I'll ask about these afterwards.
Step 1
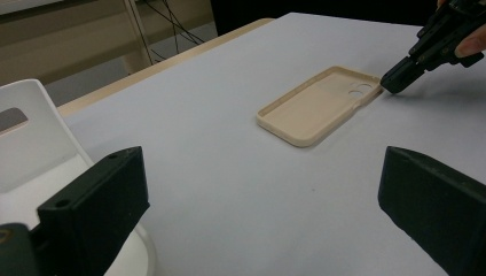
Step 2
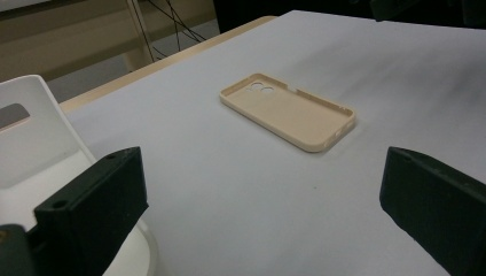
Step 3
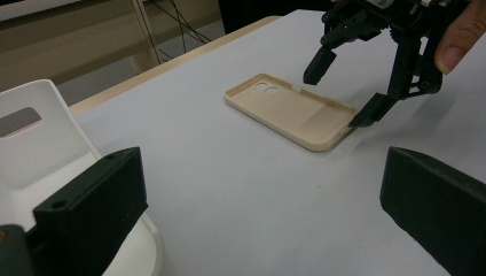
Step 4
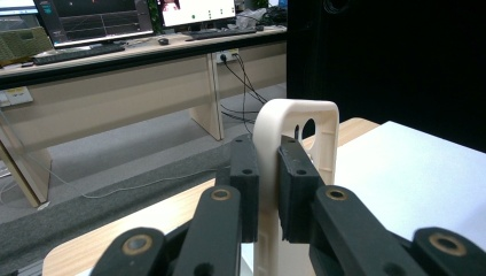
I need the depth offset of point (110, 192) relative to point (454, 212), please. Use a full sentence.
Point (110, 192) is farther from the camera than point (454, 212) by 1180 millimeters.

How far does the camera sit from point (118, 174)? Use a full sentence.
Point (118, 174) is at a depth of 1736 millimeters.

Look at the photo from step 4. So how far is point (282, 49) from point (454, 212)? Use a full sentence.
A straight line from point (282, 49) to point (454, 212) would be 1728 millimeters long.

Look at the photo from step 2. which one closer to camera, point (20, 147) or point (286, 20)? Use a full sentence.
Comparing point (20, 147) with point (286, 20), the nearer to the camera is point (20, 147).

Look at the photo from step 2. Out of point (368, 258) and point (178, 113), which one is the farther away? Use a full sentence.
Of point (368, 258) and point (178, 113), the one farther from the camera is point (178, 113).

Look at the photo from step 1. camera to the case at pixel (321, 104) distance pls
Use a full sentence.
The distance between the lens and the case at pixel (321, 104) is 324 millimeters.

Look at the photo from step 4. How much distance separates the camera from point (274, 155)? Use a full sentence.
Point (274, 155) has a depth from the camera of 99 millimeters.

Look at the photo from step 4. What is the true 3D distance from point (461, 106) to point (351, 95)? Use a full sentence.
A straight line from point (461, 106) to point (351, 95) would be 512 millimeters long.

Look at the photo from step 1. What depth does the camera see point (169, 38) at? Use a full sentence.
The z-distance from the camera to point (169, 38) is 1773 millimeters.

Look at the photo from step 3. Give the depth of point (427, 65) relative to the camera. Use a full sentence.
As far as I can tell, point (427, 65) is 193 millimeters from the camera.

